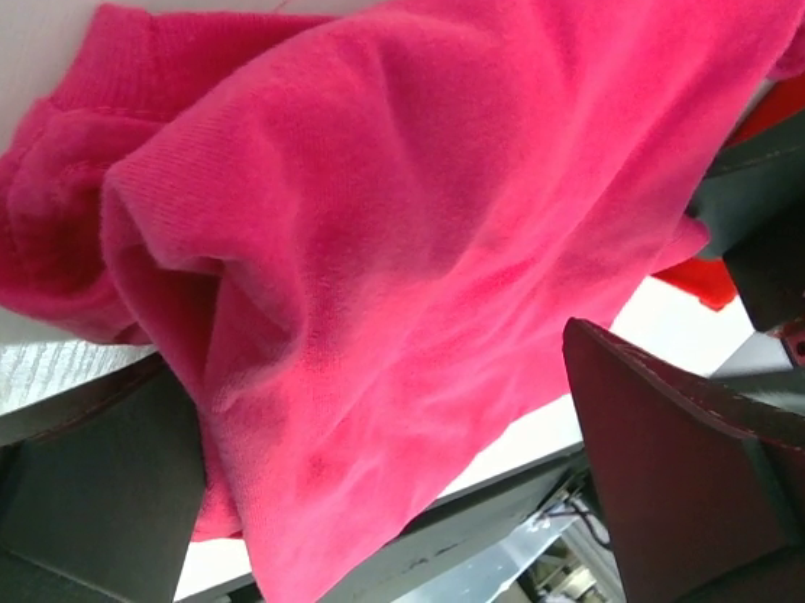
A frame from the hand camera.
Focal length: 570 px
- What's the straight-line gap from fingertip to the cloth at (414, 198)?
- Approx. 5.6 centimetres
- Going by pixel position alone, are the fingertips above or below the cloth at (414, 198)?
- Below
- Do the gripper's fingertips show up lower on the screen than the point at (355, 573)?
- No
